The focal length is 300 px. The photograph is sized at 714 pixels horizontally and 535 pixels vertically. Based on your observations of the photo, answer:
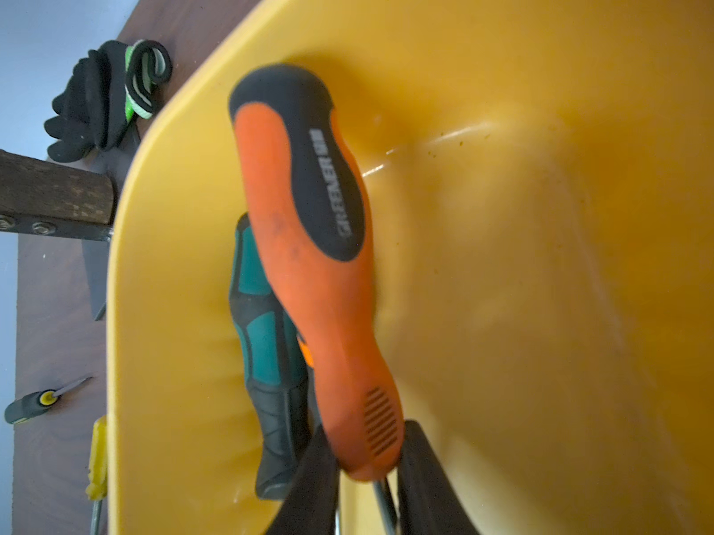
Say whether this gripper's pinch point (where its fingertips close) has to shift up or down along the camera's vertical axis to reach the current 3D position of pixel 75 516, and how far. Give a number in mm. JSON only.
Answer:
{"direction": "down", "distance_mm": 182}

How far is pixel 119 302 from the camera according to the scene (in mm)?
108

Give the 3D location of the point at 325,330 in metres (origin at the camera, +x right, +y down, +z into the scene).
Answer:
(-0.007, 0.014, 0.072)

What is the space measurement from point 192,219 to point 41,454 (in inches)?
19.04

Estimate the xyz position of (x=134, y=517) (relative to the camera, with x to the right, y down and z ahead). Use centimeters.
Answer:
(-7.3, 7.6, 9.7)

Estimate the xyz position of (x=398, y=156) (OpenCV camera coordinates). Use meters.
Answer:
(0.017, -0.042, 0.121)

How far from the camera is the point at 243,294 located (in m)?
0.12

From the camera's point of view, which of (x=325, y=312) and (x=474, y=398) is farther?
(x=474, y=398)

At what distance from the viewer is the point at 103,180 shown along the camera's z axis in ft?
0.89

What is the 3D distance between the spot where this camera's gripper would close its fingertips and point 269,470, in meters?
0.04

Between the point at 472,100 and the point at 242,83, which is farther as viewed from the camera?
the point at 472,100

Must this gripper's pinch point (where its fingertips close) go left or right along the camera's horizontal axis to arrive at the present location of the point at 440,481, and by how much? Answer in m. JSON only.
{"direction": "right", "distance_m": 0.018}

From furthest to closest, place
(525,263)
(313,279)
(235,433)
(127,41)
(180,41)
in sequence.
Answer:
1. (127,41)
2. (180,41)
3. (235,433)
4. (525,263)
5. (313,279)

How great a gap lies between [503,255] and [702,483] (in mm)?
68

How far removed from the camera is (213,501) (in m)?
0.11

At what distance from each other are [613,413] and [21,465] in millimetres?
690

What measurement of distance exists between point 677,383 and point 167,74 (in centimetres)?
33.3

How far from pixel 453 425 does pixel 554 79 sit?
10.4cm

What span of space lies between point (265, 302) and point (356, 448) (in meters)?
0.06

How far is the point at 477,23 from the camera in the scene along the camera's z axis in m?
0.07

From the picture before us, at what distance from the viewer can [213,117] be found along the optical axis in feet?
0.32

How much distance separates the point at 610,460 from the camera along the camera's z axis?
3.16 inches

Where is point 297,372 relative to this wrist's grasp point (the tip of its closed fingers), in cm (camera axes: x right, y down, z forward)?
(-2.3, -1.4, 1.8)

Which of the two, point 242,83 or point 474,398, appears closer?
point 242,83

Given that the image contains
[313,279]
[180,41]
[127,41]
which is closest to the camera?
[313,279]

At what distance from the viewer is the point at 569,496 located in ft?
0.28

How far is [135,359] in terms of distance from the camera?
10.7 centimetres
